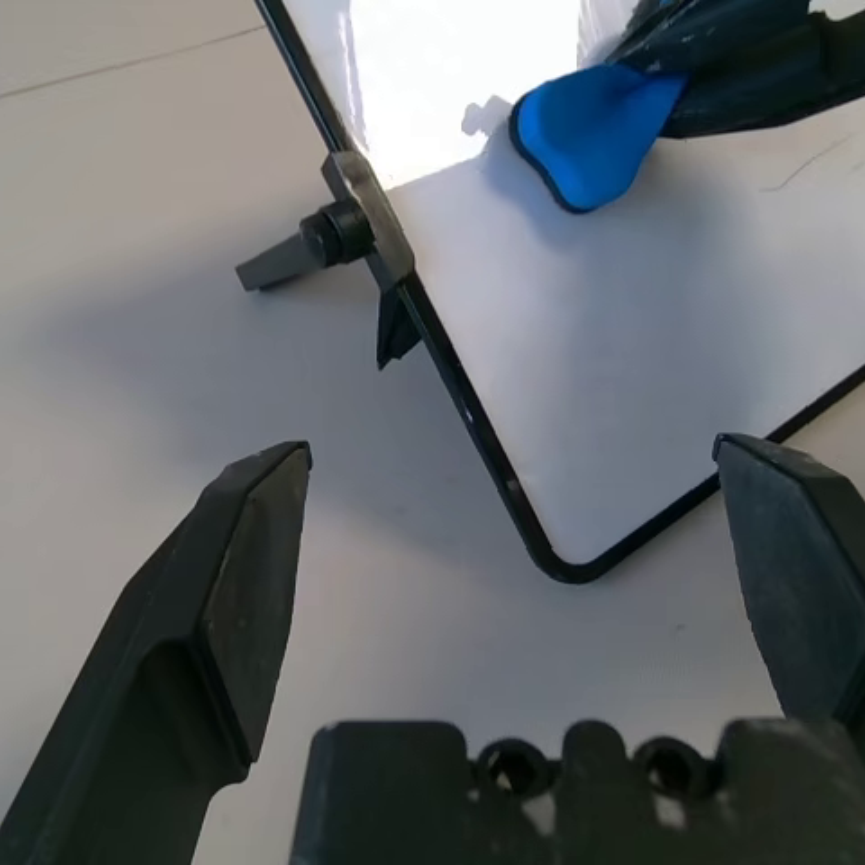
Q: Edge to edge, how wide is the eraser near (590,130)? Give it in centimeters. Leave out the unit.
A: 1.8
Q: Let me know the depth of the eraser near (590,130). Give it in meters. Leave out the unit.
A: 0.096
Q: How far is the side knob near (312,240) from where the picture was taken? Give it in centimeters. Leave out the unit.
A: 8.5
